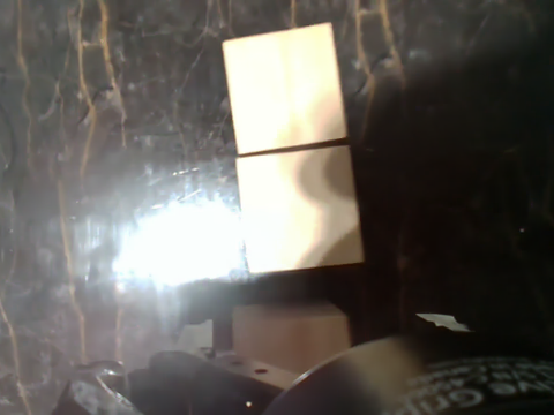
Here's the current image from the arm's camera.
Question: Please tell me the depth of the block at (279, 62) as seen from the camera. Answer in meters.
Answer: 0.226 m.

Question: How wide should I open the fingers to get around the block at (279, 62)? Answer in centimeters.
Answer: 4.7 cm.

